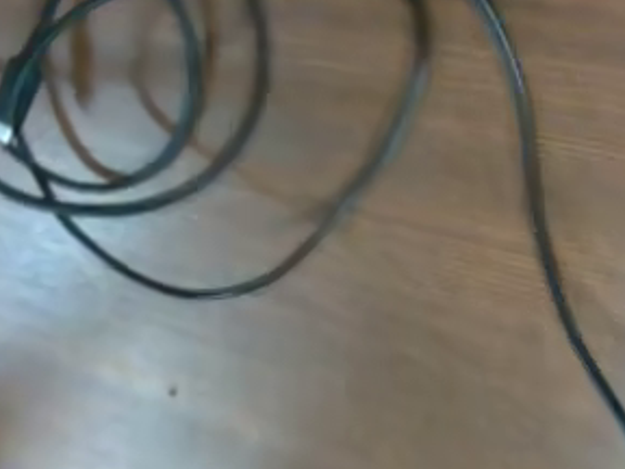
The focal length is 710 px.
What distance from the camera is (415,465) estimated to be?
0.818ft

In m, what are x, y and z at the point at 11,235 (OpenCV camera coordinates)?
(-0.129, 0.001, 0.305)

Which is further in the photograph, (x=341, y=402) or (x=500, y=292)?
(x=341, y=402)

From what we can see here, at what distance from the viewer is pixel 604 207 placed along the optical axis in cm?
19.3

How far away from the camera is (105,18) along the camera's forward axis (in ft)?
0.815

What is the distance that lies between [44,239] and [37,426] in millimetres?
105

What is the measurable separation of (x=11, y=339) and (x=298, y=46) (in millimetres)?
204

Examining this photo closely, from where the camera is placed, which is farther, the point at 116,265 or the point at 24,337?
the point at 24,337

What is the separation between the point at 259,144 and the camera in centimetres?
23.7

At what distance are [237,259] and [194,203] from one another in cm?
2.6

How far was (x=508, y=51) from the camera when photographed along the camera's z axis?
19.2 cm

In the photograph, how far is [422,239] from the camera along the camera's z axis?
0.221 meters

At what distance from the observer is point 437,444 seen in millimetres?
242

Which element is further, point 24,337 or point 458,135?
point 24,337

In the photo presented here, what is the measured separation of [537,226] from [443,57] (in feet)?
0.182

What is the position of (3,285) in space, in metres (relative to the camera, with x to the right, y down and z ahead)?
(-0.139, 0.023, 0.319)

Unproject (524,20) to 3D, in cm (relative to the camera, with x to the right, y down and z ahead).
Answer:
(5.6, -5.7, 18.9)

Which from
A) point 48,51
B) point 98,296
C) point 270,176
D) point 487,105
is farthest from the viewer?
point 98,296

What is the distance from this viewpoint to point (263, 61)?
0.744 ft

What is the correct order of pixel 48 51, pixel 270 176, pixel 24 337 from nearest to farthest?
pixel 270 176 → pixel 48 51 → pixel 24 337

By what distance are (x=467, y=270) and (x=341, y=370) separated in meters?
0.063

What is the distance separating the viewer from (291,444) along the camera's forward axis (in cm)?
27.2

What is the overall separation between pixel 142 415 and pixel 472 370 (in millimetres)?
153
